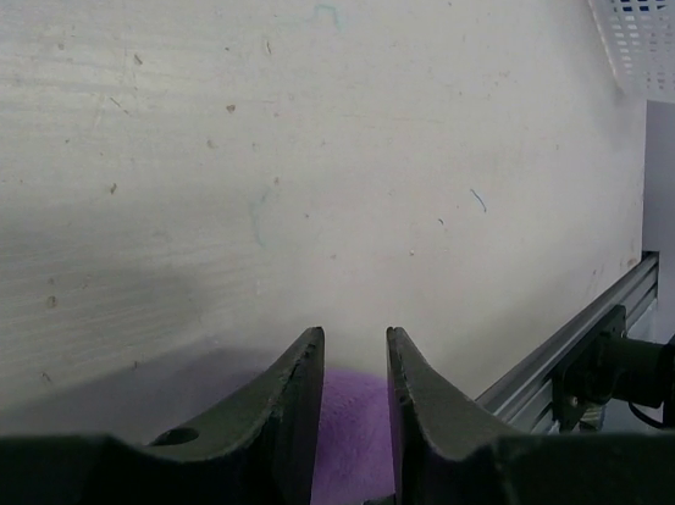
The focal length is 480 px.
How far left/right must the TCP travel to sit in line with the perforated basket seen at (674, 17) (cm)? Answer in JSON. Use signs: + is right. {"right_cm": 24.6}
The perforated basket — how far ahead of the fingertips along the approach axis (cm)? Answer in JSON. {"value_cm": 31.4}
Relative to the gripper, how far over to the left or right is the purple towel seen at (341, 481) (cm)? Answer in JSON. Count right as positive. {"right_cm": -0.7}
